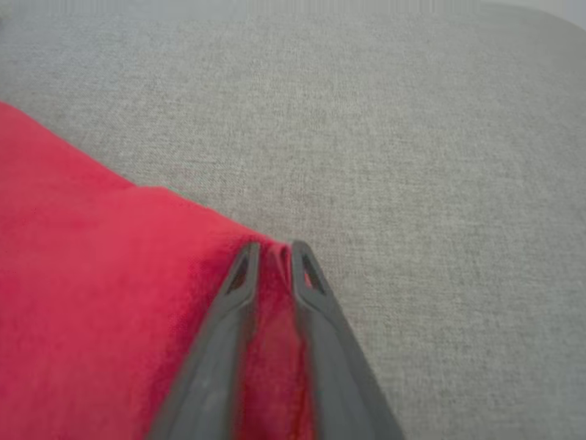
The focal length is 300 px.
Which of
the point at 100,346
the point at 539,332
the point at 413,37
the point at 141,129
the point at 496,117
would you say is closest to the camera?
the point at 100,346

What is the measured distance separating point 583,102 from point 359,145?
0.540 feet

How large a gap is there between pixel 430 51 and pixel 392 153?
110 mm

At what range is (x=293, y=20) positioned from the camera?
0.732 feet

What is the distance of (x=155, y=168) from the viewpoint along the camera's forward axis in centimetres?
13.7

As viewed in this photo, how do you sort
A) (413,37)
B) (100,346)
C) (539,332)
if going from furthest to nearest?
(413,37) → (539,332) → (100,346)

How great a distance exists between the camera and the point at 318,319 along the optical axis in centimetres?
7.2

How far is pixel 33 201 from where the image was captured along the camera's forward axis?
4.64 inches

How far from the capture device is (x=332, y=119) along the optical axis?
161 mm

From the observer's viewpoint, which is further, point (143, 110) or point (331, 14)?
point (331, 14)

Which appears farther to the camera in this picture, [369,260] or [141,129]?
[141,129]

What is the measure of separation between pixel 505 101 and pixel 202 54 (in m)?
0.185

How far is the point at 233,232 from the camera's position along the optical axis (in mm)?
111

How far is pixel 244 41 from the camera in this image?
0.201 meters

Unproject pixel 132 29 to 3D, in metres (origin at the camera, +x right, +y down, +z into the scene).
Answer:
(-0.108, -0.128, 0.205)

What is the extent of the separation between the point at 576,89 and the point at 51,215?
1.021 feet

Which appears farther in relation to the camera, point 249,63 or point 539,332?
point 249,63

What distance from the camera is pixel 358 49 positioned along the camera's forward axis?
0.203 m

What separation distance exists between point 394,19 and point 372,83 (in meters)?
0.095

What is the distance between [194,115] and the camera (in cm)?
15.6

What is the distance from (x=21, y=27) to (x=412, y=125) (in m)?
0.273

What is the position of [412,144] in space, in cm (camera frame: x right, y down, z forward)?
(6.0, -3.8, 15.5)

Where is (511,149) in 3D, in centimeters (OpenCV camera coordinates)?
(11.4, -3.7, 15.9)
